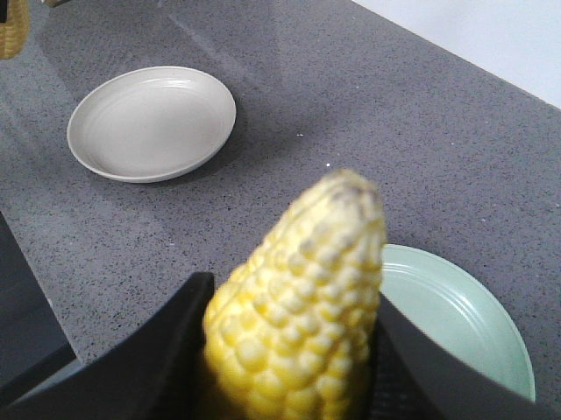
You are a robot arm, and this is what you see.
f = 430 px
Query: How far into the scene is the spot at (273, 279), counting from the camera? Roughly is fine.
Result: 0.08 metres.
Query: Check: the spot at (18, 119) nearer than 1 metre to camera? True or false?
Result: True.
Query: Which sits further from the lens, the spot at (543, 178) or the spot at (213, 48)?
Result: The spot at (213, 48).
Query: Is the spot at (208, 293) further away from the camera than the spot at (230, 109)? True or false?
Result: False.
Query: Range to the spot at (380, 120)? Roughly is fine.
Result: 0.54 metres.
